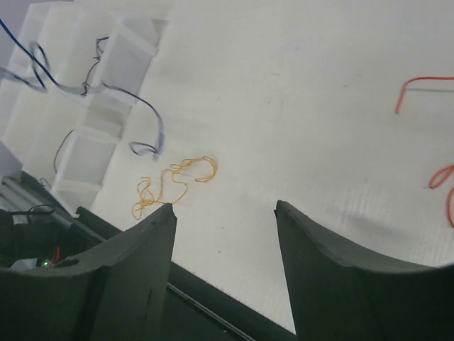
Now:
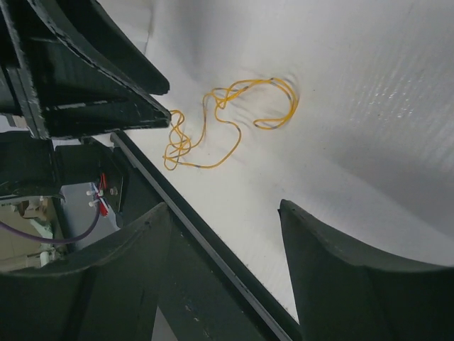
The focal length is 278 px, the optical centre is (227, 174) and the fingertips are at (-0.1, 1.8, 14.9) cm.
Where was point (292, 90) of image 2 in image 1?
[214, 162]
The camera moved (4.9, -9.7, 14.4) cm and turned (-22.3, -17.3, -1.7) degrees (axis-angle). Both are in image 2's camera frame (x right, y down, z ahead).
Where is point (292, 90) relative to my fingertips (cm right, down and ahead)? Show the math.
Same point in image 1: (214, 162)
Lens distortion: small
Without the rotation = (214, 162) rotated by (22.3, 17.3, 1.7) degrees = (306, 43)
Shift in y = 43 − 90 = -47 px
Pixels from centre = 43 − 174 = -131 px
Depth = (focal length × move down − pixels from centre × move ahead) ÷ shift = (278 × (-9.7) − (-131) × 14.4) ÷ (-47) = (-2696.6 − (-1886.4)) ÷ (-47) = -810.2 ÷ (-47) = 17.2 cm
Right of the camera = (x − centre x) × depth ÷ focal length = (292 − 227) × 17.2 ÷ 278 = 4.0 cm
Down from the camera = (y − centre y) × depth ÷ focal length = (90 − 174) × 17.2 ÷ 278 = -5.2 cm
Offset = (right, down, depth) − fingertips = (4.0, -5.2, 17.2) − (-0.1, 1.8, 14.9) = (4.1, -7.0, 2.3) cm
Is that point where the fingertips would close? no
